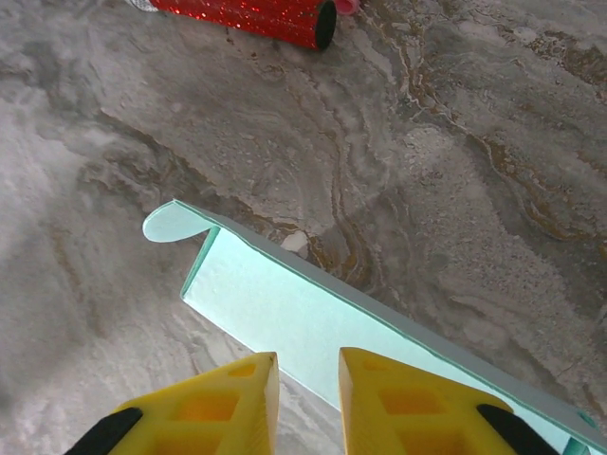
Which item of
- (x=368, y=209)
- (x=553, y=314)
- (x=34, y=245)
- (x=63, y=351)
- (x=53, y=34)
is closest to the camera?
(x=553, y=314)

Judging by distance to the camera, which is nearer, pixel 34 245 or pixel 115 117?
pixel 34 245

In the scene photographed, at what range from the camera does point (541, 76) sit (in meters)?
0.265

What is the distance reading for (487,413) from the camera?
6.0cm

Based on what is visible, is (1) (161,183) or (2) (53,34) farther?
(2) (53,34)

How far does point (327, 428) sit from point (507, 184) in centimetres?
19.6

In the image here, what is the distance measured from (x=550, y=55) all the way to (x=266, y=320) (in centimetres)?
28.2

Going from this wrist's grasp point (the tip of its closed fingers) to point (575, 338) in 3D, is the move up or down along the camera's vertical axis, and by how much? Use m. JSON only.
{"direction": "down", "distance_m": 0.028}

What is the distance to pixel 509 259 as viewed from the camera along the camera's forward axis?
0.760 feet

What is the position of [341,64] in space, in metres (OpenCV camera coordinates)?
(0.031, -0.137, 0.310)

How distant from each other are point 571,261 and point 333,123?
18.7cm

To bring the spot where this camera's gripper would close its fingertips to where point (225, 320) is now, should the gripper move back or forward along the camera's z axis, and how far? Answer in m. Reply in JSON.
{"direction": "forward", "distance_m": 0.062}

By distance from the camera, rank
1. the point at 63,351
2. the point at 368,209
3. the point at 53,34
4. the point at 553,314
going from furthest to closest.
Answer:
the point at 53,34 → the point at 63,351 → the point at 368,209 → the point at 553,314

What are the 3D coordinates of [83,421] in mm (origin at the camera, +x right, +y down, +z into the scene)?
(-158, 139, 263)

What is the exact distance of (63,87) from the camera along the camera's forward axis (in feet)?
1.267

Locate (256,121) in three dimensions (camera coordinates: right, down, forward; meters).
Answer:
(-0.041, -0.089, 0.312)

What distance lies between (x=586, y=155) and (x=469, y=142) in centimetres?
7.3

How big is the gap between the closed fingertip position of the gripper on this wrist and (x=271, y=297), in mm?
59

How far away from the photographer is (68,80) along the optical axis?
388 mm

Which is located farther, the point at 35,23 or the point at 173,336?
the point at 35,23

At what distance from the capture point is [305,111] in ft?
0.997

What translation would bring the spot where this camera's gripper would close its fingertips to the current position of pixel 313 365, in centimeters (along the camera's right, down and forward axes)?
(0.2, 1.7, 4.7)

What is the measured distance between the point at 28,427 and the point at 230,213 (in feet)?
0.710

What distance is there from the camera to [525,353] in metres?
0.213

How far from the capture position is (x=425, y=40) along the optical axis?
0.979ft

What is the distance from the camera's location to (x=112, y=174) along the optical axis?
331mm

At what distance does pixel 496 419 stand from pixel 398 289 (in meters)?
0.185
